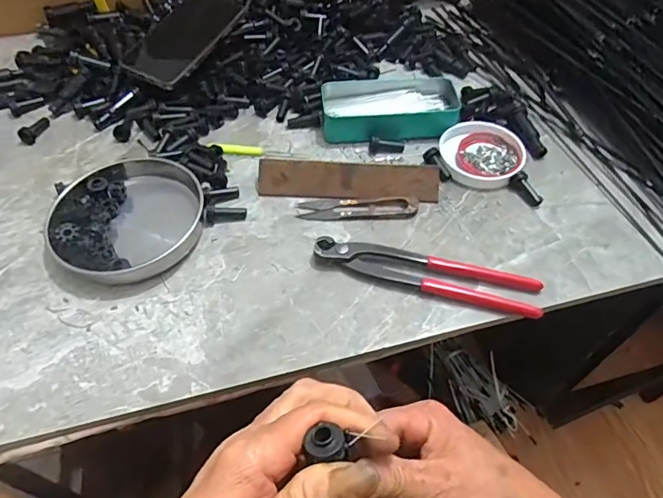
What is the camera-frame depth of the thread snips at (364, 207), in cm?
47.5
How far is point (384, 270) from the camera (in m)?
0.41
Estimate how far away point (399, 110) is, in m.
0.54
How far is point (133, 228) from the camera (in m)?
0.45
